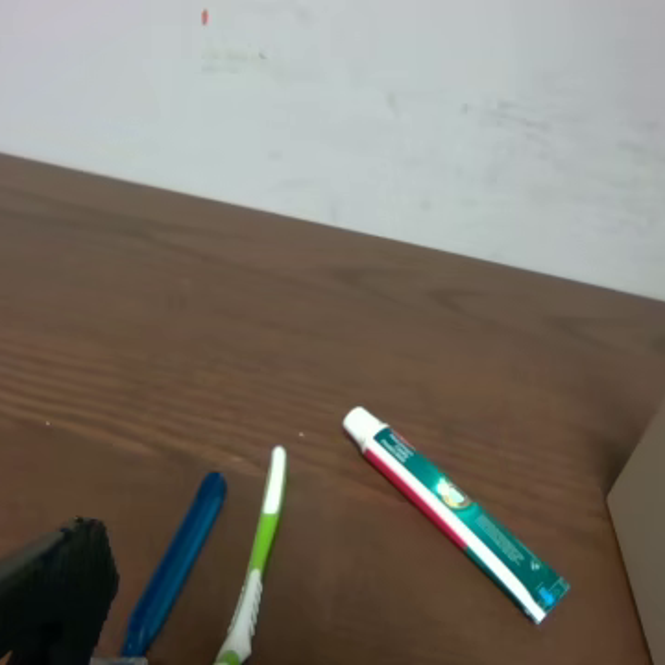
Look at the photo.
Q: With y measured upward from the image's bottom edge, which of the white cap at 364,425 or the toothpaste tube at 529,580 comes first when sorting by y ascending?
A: the toothpaste tube
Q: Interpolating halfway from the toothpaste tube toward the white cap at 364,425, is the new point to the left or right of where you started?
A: left
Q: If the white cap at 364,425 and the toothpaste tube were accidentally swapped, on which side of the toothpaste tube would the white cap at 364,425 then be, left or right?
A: right
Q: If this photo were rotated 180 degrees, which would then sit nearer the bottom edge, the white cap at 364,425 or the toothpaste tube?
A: the white cap
